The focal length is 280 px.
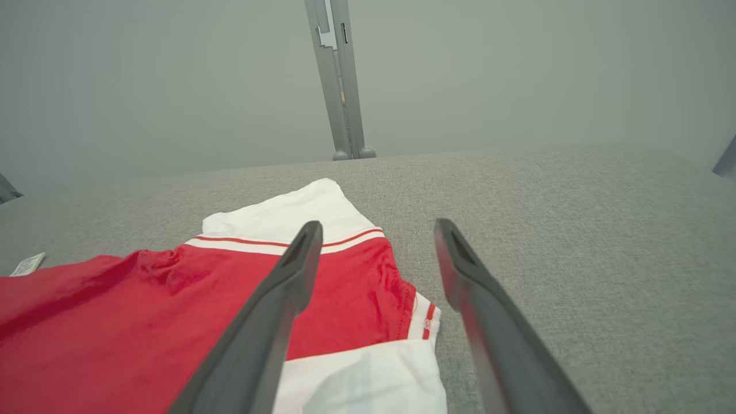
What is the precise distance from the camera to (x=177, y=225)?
28.6 cm

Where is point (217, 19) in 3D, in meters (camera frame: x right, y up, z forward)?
(-0.290, 0.362, 0.534)

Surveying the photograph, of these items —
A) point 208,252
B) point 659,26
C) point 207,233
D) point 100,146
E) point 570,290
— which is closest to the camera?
point 570,290

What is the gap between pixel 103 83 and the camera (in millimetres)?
602

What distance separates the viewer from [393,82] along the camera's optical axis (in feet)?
1.971

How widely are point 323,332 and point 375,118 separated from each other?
0.557 m

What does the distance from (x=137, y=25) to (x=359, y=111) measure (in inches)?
18.68

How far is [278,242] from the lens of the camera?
0.750 feet

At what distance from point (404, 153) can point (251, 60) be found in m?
0.391

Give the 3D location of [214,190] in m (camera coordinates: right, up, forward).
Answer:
(-0.187, 0.019, 0.344)

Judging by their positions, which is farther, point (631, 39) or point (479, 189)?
point (631, 39)

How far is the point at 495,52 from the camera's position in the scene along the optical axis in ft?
1.838

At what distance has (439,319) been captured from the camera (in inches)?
6.46

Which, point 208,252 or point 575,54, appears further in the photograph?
point 575,54

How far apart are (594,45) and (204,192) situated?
750 mm

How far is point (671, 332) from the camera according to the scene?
155 mm

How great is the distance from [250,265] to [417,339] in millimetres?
129

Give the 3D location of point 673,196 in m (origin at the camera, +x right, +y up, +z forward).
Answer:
(0.289, 0.009, 0.254)

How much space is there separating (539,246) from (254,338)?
21.7 centimetres

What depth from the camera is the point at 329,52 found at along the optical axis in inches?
22.42

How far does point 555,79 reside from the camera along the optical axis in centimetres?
58.7

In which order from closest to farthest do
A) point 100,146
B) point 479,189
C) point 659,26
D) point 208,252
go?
point 208,252, point 479,189, point 659,26, point 100,146

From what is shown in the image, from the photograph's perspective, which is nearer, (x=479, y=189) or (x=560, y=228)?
(x=560, y=228)
